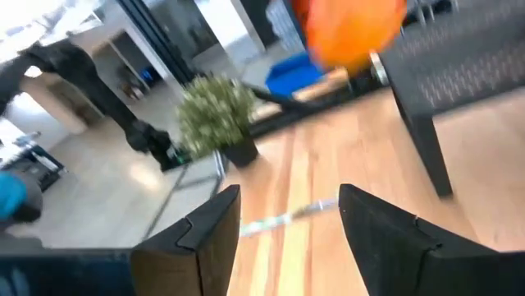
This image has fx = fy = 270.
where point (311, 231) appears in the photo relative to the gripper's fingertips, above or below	below
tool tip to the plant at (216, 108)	41.9 cm
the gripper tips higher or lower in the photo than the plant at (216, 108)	lower
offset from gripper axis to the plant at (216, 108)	left by 10.1 cm / down by 4.9 cm
